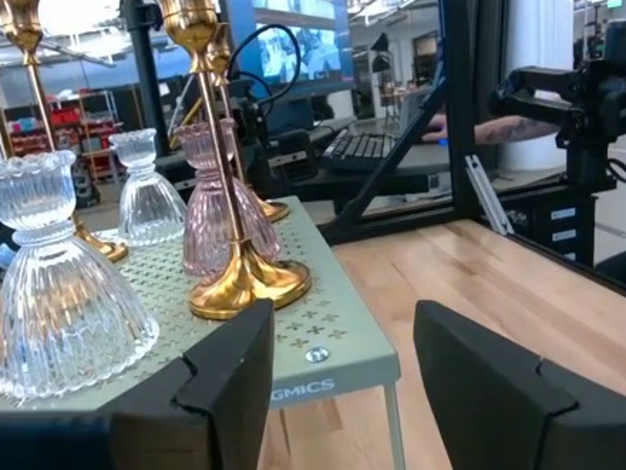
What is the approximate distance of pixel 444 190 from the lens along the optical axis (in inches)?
30.83

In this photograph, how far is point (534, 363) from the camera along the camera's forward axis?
0.073 meters

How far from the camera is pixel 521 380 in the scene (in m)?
0.067

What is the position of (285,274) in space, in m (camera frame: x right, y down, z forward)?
(-0.014, 0.019, 0.227)

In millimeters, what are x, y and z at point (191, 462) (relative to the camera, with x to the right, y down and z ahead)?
(-14, 26, 52)

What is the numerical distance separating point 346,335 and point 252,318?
10.1 centimetres

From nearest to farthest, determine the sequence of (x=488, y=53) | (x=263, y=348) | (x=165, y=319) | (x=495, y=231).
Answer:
(x=263, y=348)
(x=165, y=319)
(x=495, y=231)
(x=488, y=53)

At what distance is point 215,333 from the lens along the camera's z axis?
85 millimetres

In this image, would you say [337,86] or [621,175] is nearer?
[621,175]

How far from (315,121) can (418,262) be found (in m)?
0.710

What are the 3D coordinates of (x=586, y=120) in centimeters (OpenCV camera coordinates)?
(42.8, -17.9, 72.6)

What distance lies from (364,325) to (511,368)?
0.402 ft

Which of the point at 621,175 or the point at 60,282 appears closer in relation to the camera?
the point at 60,282

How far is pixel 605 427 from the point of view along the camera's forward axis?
0.049 metres

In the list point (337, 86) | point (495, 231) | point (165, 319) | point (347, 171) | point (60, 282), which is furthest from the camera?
point (337, 86)

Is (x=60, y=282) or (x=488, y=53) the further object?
(x=488, y=53)

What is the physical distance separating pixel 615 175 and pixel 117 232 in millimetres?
767

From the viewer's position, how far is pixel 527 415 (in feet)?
0.206

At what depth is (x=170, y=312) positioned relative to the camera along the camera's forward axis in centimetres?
22.9

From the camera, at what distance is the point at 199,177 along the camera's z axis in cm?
27.9

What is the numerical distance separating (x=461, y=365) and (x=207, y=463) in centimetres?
4.7

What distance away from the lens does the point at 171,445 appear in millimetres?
46

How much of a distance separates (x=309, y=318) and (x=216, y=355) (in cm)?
13.1
